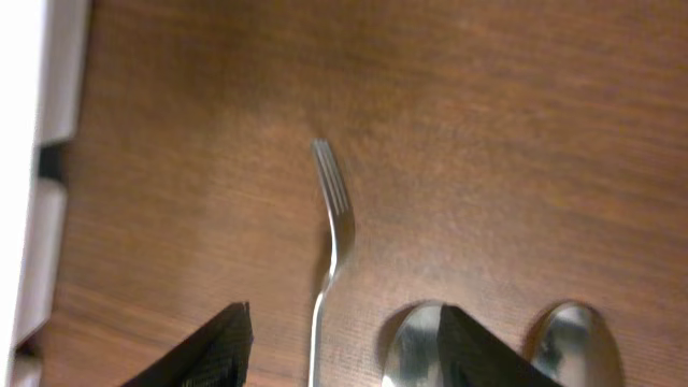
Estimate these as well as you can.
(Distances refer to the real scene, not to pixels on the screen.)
- Please compute the straight-line distance between the point at (x=498, y=77) and the point at (x=585, y=267). Round it. Use a full sentence.
- The point at (x=585, y=267) lies at a distance from the point at (x=498, y=77) of about 0.10 metres.
- The point at (x=315, y=91) — depth? Round it. Tell me briefly.
- The depth of the point at (x=315, y=91) is 0.16 metres.
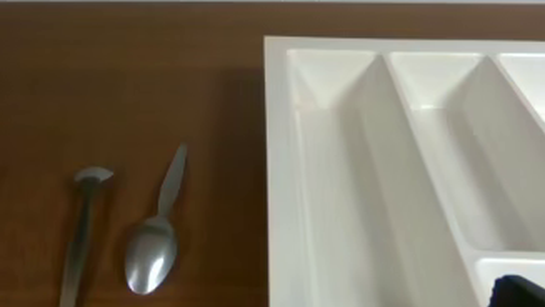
- Please compute the straight-line distance between the point at (x=207, y=80) and the point at (x=35, y=130). Round it. Use a full sentence.
- The point at (x=35, y=130) lies at a distance from the point at (x=207, y=80) of about 0.15 metres.
- The point at (x=207, y=80) — depth? Round it. Tell me briefly.
- The depth of the point at (x=207, y=80) is 0.47 metres.
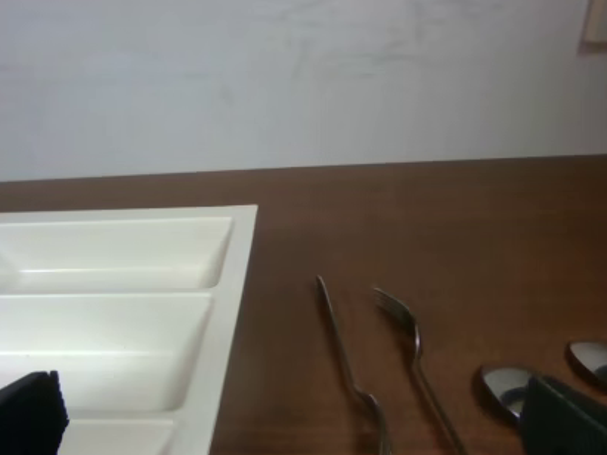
- Please compute the straight-line distance between the point at (x=457, y=211) and the point at (x=569, y=290). Round it. Use a full sentence.
- The point at (x=569, y=290) lies at a distance from the point at (x=457, y=211) of about 0.15 metres.
- The point at (x=569, y=290) — depth? Round it. Tell me briefly.
- The depth of the point at (x=569, y=290) is 0.39 metres.
